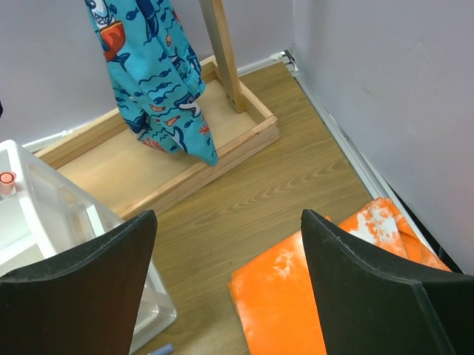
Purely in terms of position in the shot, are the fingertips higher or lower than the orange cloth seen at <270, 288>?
higher
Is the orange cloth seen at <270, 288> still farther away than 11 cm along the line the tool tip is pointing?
no
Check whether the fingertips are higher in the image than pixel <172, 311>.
yes
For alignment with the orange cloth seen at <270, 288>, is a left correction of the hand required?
no
